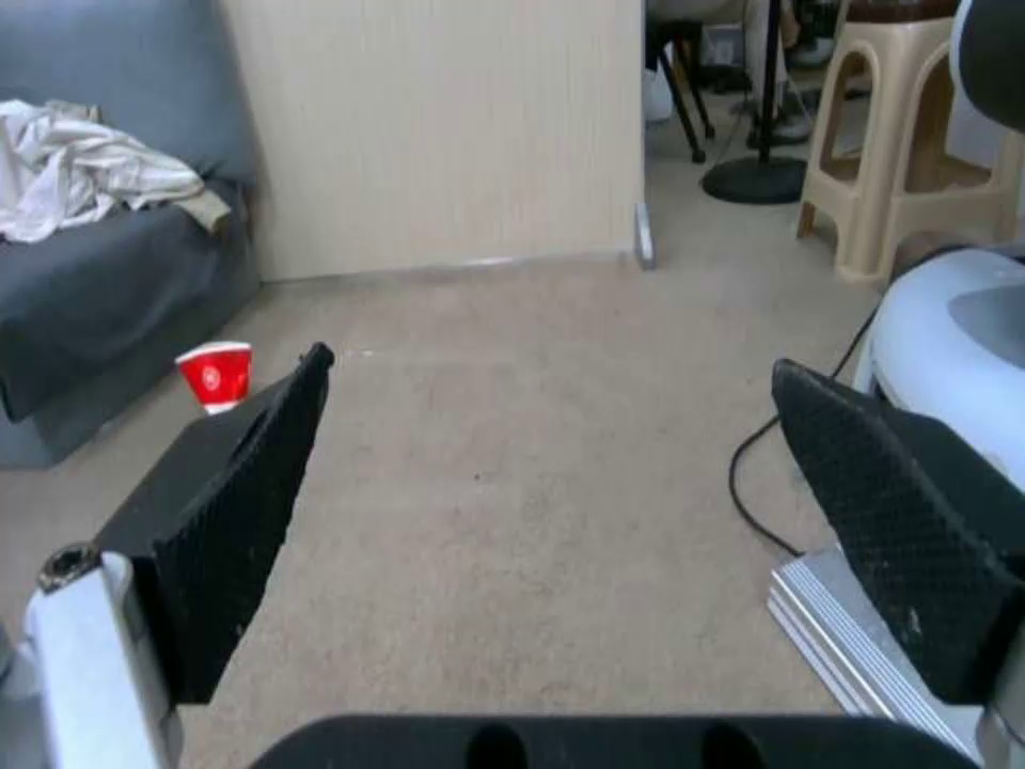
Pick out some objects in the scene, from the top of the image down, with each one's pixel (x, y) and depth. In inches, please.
beige partition panel: [393, 134], 56.5 in
white cloth: [61, 168], 46.4 in
black round stand base: [748, 181], 69.0 in
beige plastic stool: [902, 183], 43.5 in
gray sofa: [92, 316], 40.9 in
red paper cup: [218, 374], 42.5 in

